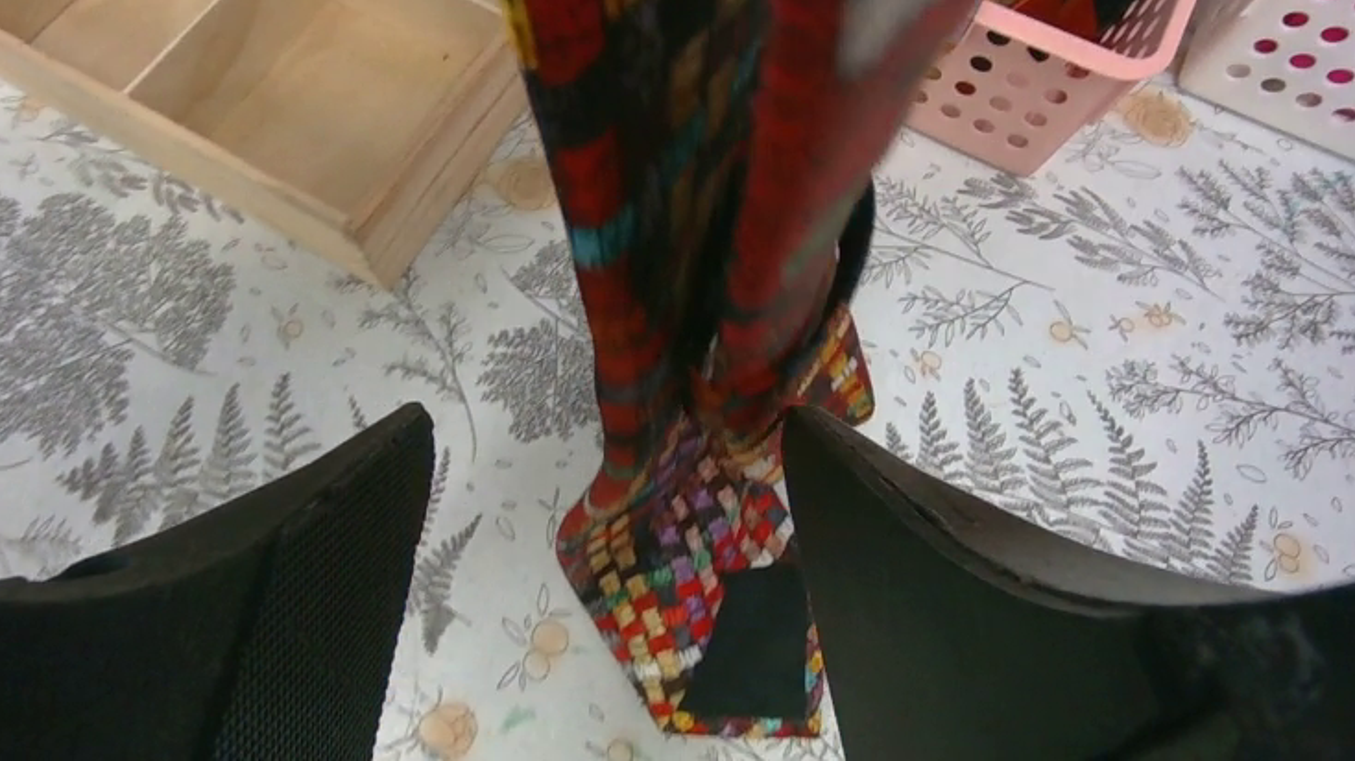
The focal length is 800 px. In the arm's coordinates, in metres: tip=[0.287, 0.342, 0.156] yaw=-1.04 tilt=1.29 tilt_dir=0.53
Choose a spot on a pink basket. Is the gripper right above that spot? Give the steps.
Pink basket: at (1027, 82)
Spot straight below the gripper: (613, 545)
Gap right in the picture ~ 0.154 m
Gap up in the picture ~ 0.160 m
Picture right, in the arm's axes = (cos(yaw), sin(yaw)) = (cos(-1.04), sin(-1.04)) = (0.506, -0.862)
Picture up, in the arm's axes = (-sin(yaw), cos(yaw)) = (0.862, 0.506)
Move = gap right * picture right + gap up * picture up = 0.154 * (0.506, -0.862) + 0.160 * (0.862, 0.506) = (0.216, -0.052) m
New position = tip + move = (0.287, 0.342) + (0.216, -0.052) = (0.503, 0.290) m
Length of the move = sqrt(0.216**2 + (-0.052)**2) = 0.222 m
Lined up (within 0.02 m)? 0.222 >= 0.02, so no
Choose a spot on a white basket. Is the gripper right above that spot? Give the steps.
White basket: at (1287, 45)
Spot straight below the gripper: (613, 545)
Gap right in the picture ~ 0.271 m
Gap up in the picture ~ 0.189 m
Picture right, in the arm's axes = (cos(yaw), sin(yaw)) = (cos(-1.04), sin(-1.04)) = (0.506, -0.862)
Picture up, in the arm's axes = (-sin(yaw), cos(yaw)) = (0.862, 0.506)
Move = gap right * picture right + gap up * picture up = 0.271 * (0.506, -0.862) + 0.189 * (0.862, 0.506) = (0.300, -0.138) m
New position = tip + move = (0.287, 0.342) + (0.300, -0.138) = (0.587, 0.204) m
Length of the move = sqrt(0.300**2 + (-0.138)**2) = 0.330 m
Lined up (within 0.02 m)? 0.330 >= 0.02, so no
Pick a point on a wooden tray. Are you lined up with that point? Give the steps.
Wooden tray: at (250, 17)
Spot straight below the gripper: (613, 545)
Gap right in the picture ~ -0.154 m
Gap up in the picture ~ 0.211 m
Picture right, in the arm's axes = (cos(yaw), sin(yaw)) = (cos(-1.04), sin(-1.04)) = (0.506, -0.862)
Picture up, in the arm's axes = (-sin(yaw), cos(yaw)) = (0.862, 0.506)
Move = gap right * picture right + gap up * picture up = -0.154 * (0.506, -0.862) + 0.211 * (0.862, 0.506) = (0.104, 0.240) m
New position = tip + move = (0.287, 0.342) + (0.104, 0.240) = (0.391, 0.582) m
Length of the move = sqrt(0.104**2 + 0.240**2) = 0.262 m
Lined up (within 0.02 m)? 0.262 >= 0.02, so no
